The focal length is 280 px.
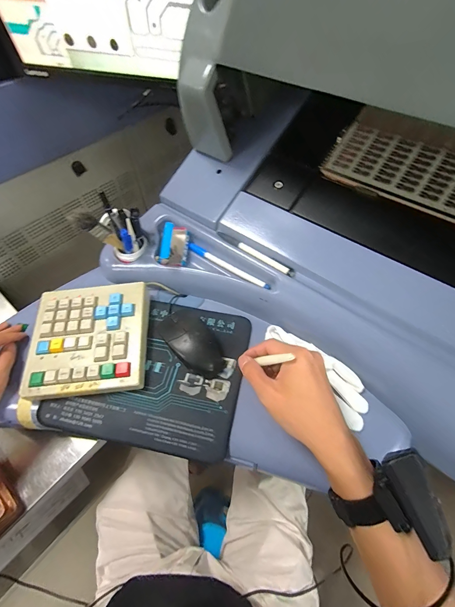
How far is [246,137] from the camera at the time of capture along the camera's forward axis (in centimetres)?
46.3

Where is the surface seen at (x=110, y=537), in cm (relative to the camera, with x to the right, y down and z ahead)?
(-19.3, 38.6, 46.0)

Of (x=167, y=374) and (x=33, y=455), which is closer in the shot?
(x=167, y=374)

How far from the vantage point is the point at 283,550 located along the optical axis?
16.34 inches

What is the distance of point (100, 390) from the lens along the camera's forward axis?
0.369 metres

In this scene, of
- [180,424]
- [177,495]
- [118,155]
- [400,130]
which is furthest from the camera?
[118,155]

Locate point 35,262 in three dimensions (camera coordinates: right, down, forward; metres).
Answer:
(-0.567, -0.120, 0.837)

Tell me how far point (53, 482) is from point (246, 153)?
23.14 inches

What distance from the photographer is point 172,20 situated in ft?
1.477

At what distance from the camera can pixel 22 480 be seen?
427 millimetres

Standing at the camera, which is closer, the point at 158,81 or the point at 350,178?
the point at 350,178

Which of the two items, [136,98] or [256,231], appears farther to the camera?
[136,98]

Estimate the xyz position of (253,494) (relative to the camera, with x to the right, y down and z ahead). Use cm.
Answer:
(4.4, 32.4, 47.4)

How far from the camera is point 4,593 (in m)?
0.493

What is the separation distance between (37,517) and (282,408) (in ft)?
1.967

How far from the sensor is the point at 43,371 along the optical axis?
37.4cm

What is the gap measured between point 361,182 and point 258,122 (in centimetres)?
19.7

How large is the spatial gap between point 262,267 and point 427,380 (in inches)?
9.74

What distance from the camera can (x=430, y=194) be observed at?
14.38 inches

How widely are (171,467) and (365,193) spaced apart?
0.564 meters

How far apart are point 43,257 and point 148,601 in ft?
2.759

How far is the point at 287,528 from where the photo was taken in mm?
433

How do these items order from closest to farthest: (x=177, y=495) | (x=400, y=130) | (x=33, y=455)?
(x=400, y=130), (x=33, y=455), (x=177, y=495)
